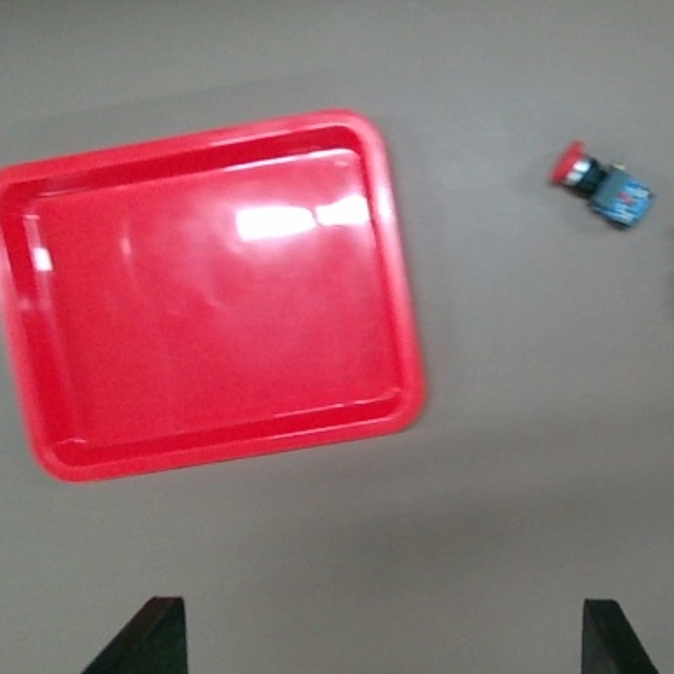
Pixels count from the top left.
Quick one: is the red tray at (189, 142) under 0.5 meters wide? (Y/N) Y
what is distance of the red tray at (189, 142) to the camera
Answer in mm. 531
